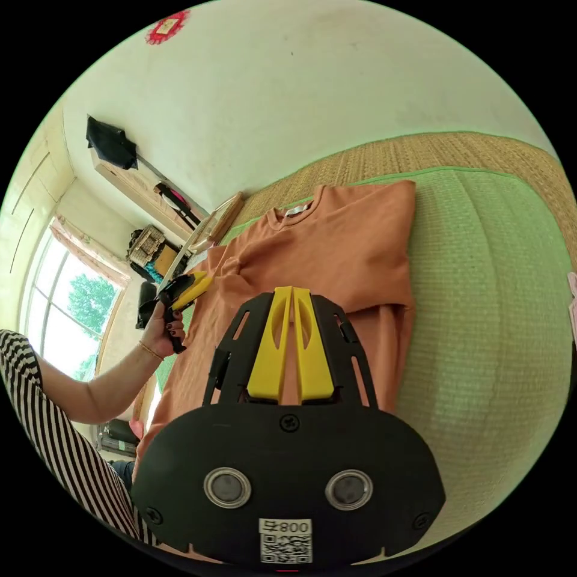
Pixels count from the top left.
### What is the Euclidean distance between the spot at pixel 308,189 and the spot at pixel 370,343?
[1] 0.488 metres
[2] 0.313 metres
1

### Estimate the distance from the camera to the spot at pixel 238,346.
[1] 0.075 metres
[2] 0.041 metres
1

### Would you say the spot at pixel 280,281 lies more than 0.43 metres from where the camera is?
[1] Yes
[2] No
2

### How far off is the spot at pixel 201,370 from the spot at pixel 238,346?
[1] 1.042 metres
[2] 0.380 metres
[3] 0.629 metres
2

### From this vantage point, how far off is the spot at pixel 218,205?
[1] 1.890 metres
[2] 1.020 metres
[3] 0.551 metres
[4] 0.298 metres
2

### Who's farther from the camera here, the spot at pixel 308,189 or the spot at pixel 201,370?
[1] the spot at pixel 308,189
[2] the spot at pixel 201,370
1

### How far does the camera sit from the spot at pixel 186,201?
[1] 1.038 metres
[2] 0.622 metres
1

